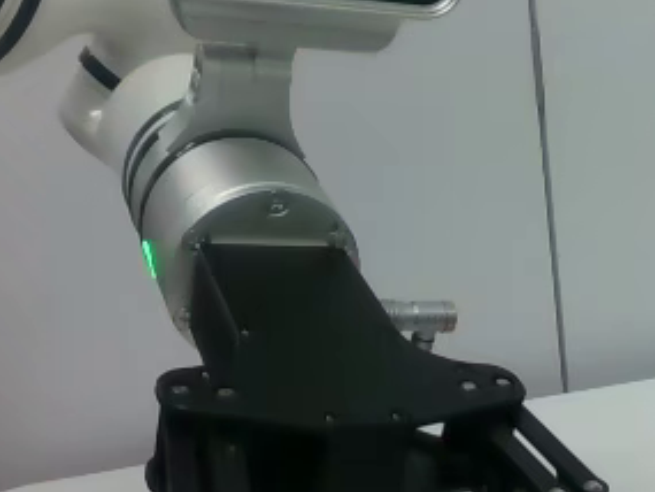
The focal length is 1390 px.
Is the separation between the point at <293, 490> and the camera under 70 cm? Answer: yes
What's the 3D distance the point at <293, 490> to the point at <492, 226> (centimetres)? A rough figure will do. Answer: 49 cm
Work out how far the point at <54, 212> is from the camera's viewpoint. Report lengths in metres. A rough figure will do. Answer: 0.82 m
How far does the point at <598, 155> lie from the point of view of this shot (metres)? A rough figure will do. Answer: 0.83 m
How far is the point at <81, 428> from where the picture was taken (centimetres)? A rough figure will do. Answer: 84 cm
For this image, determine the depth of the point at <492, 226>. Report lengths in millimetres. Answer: 841 mm
